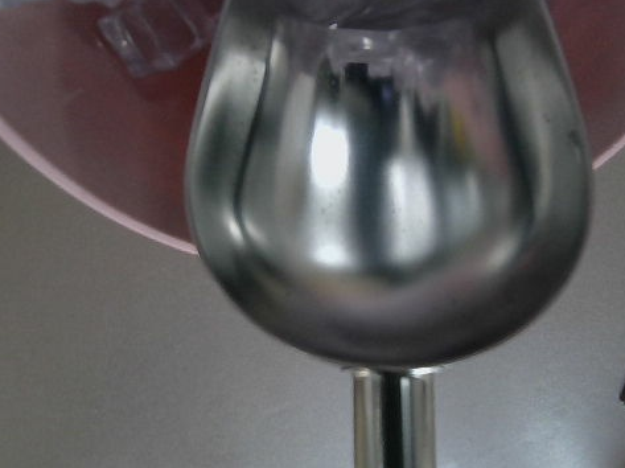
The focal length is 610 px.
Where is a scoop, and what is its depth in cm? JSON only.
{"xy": [389, 169], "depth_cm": 14.7}
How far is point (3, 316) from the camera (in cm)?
27.3
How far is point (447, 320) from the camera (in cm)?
13.9
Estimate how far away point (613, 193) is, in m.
0.313
